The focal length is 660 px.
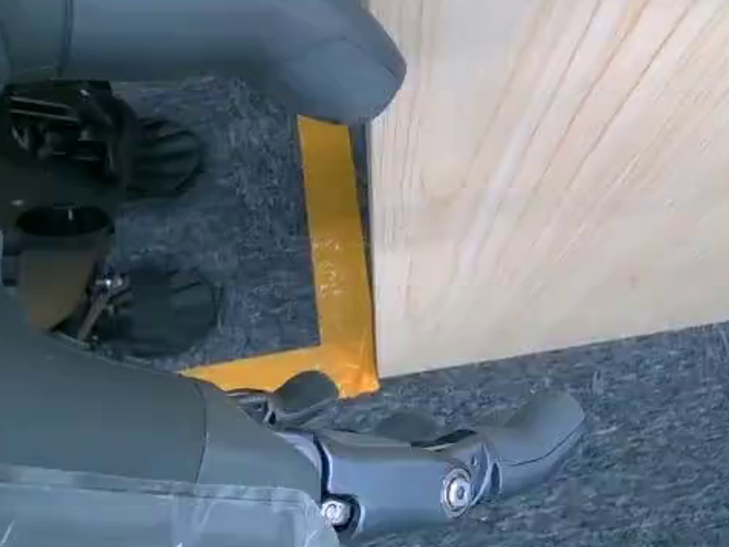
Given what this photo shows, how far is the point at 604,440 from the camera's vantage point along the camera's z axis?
0.680 metres

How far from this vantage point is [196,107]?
0.786 meters

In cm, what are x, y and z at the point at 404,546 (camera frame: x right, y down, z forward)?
(4.0, 26.4, 65.1)

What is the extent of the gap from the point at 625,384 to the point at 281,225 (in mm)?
411

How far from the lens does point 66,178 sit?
340 millimetres

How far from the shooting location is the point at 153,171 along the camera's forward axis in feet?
2.402

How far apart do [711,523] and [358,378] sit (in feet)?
1.268

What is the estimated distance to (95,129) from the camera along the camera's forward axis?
0.349 m

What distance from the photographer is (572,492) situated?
0.666 m

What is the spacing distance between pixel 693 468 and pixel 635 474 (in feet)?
0.207

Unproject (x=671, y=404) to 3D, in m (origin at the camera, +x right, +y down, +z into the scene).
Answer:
(0.328, 0.140, 0.691)

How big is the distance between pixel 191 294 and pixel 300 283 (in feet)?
0.368

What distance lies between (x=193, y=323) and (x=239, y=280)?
0.066 m

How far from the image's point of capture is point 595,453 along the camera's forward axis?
2.219 ft

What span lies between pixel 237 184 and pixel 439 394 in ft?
1.062

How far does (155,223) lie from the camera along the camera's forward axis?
2.432ft

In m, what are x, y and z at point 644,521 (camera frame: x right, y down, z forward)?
(0.282, 0.250, 0.656)

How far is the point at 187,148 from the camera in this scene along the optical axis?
2.434 feet
